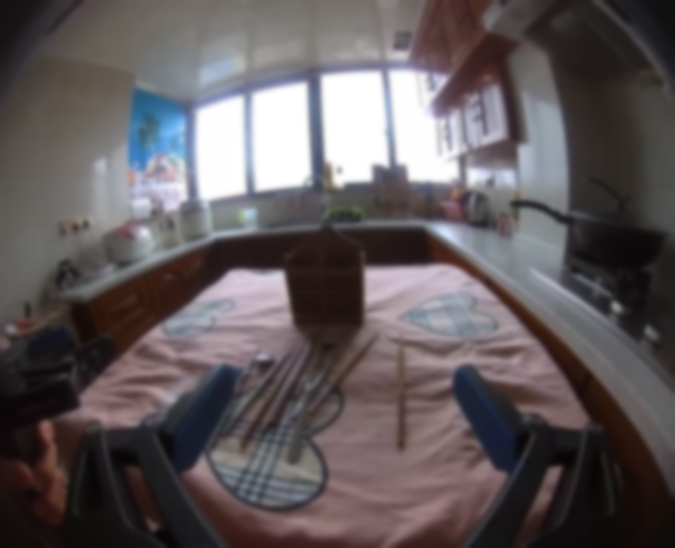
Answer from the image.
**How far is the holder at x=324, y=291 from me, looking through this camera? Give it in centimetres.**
The holder at x=324, y=291 sits 48.1 cm from the camera.

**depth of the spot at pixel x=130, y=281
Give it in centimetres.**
From the lens, the spot at pixel x=130, y=281 is about 91.7 cm away.

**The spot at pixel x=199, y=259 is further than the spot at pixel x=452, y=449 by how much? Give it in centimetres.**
How much farther the spot at pixel x=199, y=259 is than the spot at pixel x=452, y=449 from the camera: 128.9 cm.

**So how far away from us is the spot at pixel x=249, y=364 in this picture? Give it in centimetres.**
The range from the camera to the spot at pixel x=249, y=364 is 37.8 cm.

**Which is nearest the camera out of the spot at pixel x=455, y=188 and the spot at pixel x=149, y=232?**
For the spot at pixel x=455, y=188 versus the spot at pixel x=149, y=232, closer to the camera is the spot at pixel x=149, y=232.

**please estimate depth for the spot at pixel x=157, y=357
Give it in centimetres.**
Along the camera's viewing axis, the spot at pixel x=157, y=357 is 38.2 cm out.

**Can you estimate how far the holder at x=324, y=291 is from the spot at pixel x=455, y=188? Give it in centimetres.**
The estimated distance from the holder at x=324, y=291 to the spot at pixel x=455, y=188 is 196.1 cm.

